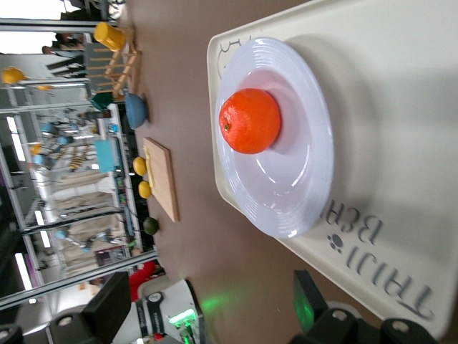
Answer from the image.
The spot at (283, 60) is 2.8 cm above the table.
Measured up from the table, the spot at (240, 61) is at 2.5 cm.
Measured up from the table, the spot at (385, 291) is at 0.0 cm.
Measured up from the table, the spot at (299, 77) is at 3.0 cm.
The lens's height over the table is 20.5 cm.
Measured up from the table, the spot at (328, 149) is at 2.5 cm.
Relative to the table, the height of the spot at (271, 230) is 2.3 cm.
